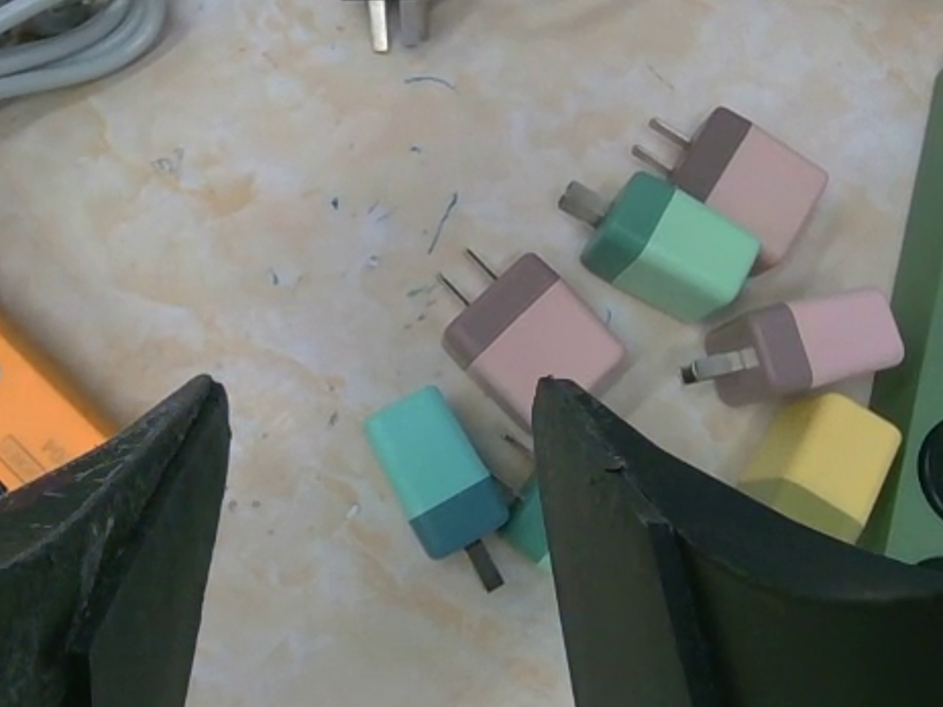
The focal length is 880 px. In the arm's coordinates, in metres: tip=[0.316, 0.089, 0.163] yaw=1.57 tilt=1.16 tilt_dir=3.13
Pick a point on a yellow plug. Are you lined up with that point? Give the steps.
Yellow plug: at (813, 475)
Spot straight below the gripper: (381, 457)
Error right in the picture ~ 0.125 m
Error up in the picture ~ -0.005 m
Picture right, in the arm's axes = (cos(yaw), sin(yaw)) = (cos(1.57), sin(1.57)) = (0.001, 1.000)
Picture up, in the arm's axes = (-sin(yaw), cos(yaw)) = (-1.000, 0.001)
Move = error right * picture right + error up * picture up = 0.125 * (0.001, 1.000) + (-0.005) * (-1.000, 0.001) = (0.005, 0.125) m
Target = tip + move = (0.316, 0.089) + (0.005, 0.125) = (0.321, 0.214) m
Distance to move = sqrt(0.005**2 + 0.125**2) = 0.125 m
Lined up (within 0.02 m)? 0.125 >= 0.02, so no
